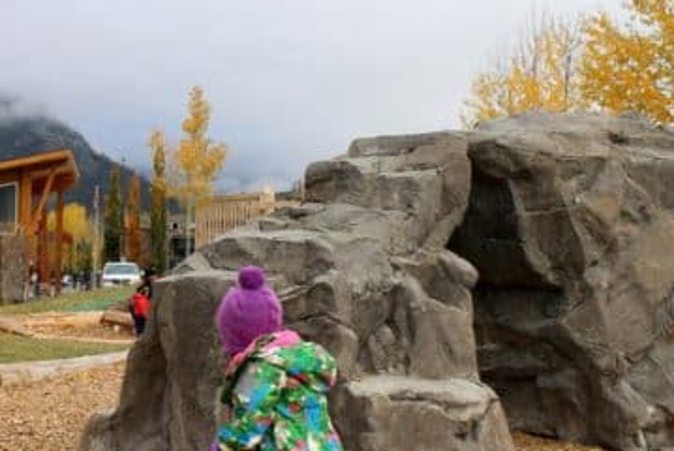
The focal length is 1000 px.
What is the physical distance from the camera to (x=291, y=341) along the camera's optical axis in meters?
4.50

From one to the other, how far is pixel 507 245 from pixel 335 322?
2906mm

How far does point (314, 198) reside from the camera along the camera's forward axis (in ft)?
28.5

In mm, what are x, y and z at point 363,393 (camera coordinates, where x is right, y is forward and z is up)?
(162, 6302, -1053)

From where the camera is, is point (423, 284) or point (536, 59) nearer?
point (423, 284)

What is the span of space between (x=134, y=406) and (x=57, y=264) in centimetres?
3060

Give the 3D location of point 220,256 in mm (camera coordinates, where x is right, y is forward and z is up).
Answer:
(-850, 7298, -226)

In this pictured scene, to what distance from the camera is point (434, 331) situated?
733 centimetres

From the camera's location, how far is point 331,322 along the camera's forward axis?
669 cm

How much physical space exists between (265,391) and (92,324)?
59.7ft

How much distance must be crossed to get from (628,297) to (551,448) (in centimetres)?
147

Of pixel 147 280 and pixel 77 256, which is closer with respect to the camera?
pixel 147 280

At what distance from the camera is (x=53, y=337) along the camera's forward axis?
19585 millimetres

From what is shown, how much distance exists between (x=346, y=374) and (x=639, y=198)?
13.1 feet

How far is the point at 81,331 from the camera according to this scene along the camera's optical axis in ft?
69.0

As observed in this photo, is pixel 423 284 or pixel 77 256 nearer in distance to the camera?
pixel 423 284

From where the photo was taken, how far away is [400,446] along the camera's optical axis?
6357mm

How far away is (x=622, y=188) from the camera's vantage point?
918 centimetres

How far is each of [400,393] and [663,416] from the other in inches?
141

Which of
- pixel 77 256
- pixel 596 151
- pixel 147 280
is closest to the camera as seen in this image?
pixel 596 151

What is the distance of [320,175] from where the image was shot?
8.69 meters

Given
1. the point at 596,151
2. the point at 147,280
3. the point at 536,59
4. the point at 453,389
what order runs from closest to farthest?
the point at 453,389 < the point at 596,151 < the point at 147,280 < the point at 536,59

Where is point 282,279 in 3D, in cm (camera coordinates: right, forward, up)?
(-38, 690, -37)
